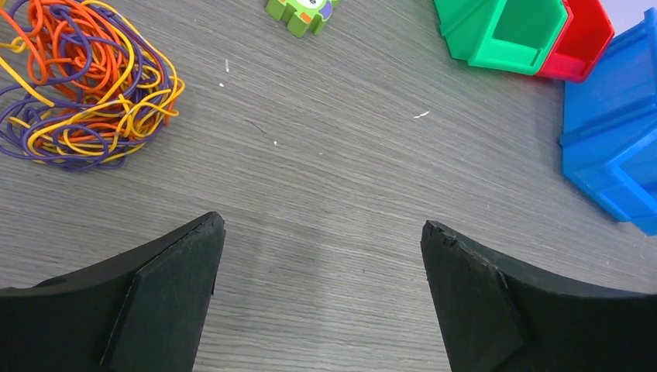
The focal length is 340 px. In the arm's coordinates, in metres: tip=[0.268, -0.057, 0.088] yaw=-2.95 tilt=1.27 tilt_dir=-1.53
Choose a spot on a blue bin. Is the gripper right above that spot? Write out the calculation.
Blue bin: at (610, 104)
Spot straight below the gripper: (266, 255)
Error right in the picture ≈ 0.399 m
Error up in the picture ≈ 0.204 m
Picture right, in the arm's axes = (cos(yaw), sin(yaw)) = (cos(-2.95), sin(-2.95)) = (-0.982, -0.190)
Picture up, in the arm's axes = (-sin(yaw), cos(yaw)) = (0.190, -0.982)
Move = error right × picture right + error up × picture up = 0.399 × (-0.982, -0.190) + 0.204 × (0.190, -0.982) = (-0.353, -0.276) m
New position = tip + move = (0.268, -0.057) + (-0.353, -0.276) = (-0.085, -0.333) m
Length of the move = √((-0.353)² + (-0.276)²) = 0.448 m
Lined up (within 0.02 m)? 0.448 ≥ 0.02, so no
